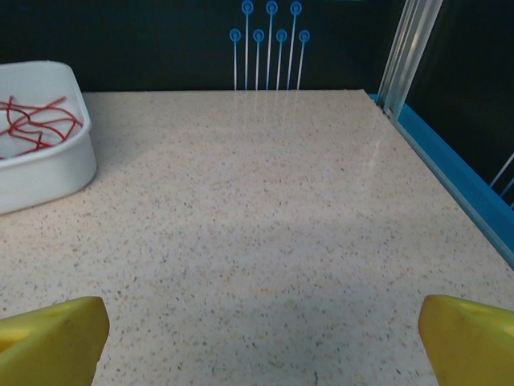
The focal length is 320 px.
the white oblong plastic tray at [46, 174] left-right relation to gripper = left
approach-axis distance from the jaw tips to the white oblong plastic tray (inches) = 7.9
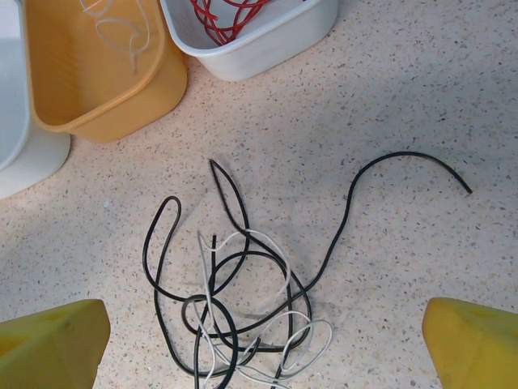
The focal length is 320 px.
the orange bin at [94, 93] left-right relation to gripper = left
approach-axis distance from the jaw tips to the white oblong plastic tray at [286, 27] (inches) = 9.2
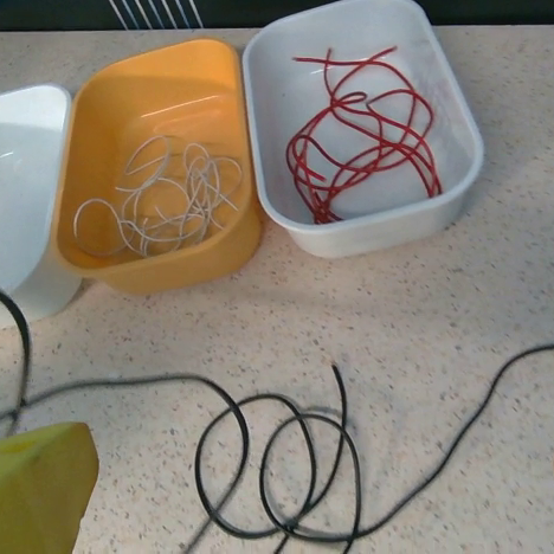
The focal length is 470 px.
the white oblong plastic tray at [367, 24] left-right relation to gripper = right
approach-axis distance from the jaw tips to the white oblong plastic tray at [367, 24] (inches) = 17.0
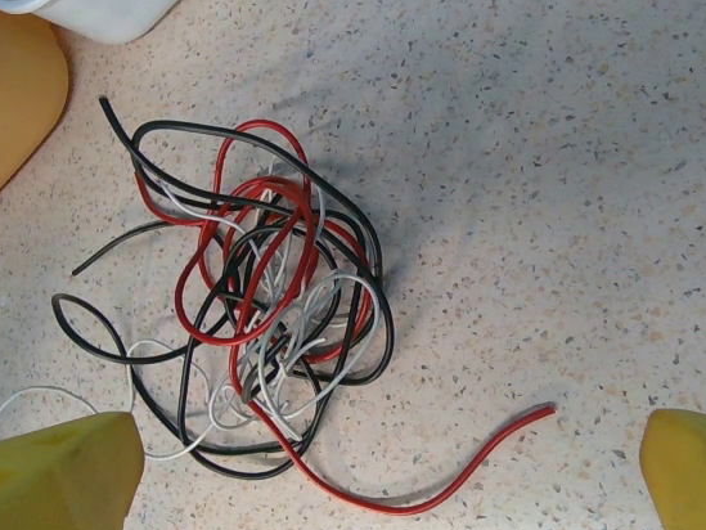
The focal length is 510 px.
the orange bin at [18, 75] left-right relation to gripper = left
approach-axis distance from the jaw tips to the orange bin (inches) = 9.3
